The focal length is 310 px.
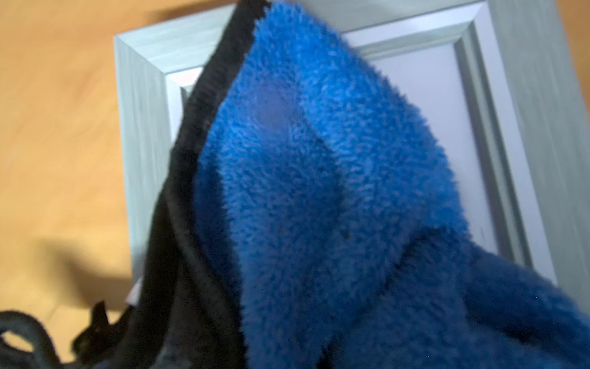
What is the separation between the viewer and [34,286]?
0.387ft

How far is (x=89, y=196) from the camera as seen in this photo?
120mm

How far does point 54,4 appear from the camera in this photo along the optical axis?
0.128 m

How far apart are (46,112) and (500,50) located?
6.89 inches

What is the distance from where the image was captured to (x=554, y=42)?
0.108m

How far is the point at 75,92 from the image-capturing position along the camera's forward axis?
0.407 feet

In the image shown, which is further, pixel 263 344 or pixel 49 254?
pixel 49 254

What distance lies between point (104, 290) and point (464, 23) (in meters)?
0.159

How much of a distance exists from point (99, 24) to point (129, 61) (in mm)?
32

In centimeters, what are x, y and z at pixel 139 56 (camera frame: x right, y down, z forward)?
(-6.0, -4.6, 11.3)

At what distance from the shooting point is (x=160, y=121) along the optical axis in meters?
0.111

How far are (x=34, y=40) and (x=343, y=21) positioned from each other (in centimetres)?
13.4

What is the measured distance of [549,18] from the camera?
10.9cm

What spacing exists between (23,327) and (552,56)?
7.21 inches

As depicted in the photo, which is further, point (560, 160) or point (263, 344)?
point (560, 160)

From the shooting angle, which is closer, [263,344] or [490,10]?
[263,344]

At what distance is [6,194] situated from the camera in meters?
0.122

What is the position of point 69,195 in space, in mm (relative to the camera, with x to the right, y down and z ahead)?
(-93, 4, 120)

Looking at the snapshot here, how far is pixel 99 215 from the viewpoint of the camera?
0.391ft

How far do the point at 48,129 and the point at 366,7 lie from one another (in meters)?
0.135

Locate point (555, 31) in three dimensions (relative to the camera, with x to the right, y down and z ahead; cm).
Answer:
(8.3, -4.6, 10.8)
